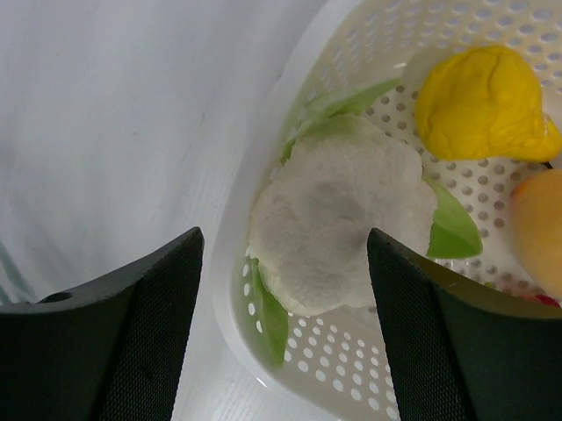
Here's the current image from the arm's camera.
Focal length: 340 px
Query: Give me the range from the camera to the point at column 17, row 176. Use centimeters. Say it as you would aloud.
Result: twenty-nine centimetres
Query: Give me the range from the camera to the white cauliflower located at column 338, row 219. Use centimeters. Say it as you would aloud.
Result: fifteen centimetres
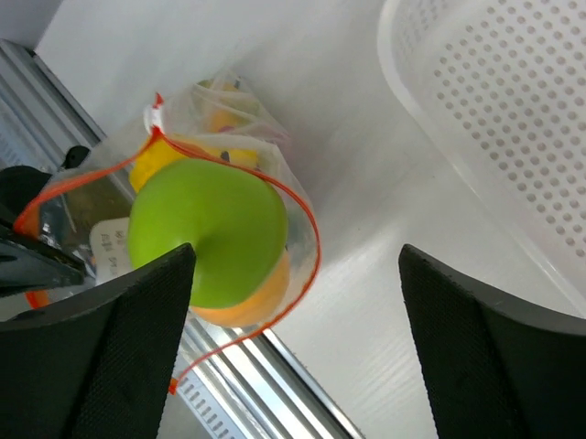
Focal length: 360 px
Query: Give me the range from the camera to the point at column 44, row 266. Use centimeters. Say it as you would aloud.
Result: twenty centimetres
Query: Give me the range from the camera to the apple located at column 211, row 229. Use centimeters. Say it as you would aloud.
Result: seventeen centimetres
